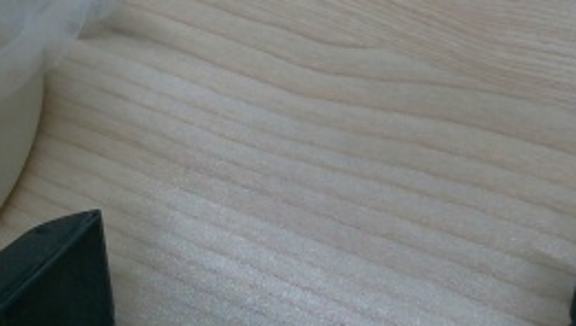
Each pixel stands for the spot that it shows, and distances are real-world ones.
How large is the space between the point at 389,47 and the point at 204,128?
54mm

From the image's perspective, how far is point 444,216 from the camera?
0.351 ft

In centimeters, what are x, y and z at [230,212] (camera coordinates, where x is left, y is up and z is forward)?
(1.3, -1.1, 10.9)

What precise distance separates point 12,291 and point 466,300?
0.083 metres

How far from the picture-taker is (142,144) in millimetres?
119

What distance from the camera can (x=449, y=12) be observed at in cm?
13.5

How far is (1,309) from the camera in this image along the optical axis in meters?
0.057

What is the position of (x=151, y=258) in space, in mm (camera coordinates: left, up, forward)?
(30, -21, 105)

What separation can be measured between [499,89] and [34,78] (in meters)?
0.117

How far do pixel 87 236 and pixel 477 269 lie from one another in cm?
7.8

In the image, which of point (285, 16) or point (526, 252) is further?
point (285, 16)

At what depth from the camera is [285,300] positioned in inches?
3.92

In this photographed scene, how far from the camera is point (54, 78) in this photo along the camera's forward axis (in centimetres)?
13.0

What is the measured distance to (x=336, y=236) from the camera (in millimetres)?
106

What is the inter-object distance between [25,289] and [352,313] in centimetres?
6.1

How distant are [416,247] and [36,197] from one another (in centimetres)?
8.9

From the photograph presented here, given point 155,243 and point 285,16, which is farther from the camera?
point 285,16

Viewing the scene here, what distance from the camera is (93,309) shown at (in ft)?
0.255

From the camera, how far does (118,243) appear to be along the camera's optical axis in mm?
108

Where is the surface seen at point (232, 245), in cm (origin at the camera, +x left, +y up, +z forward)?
(1.2, -1.8, 10.6)
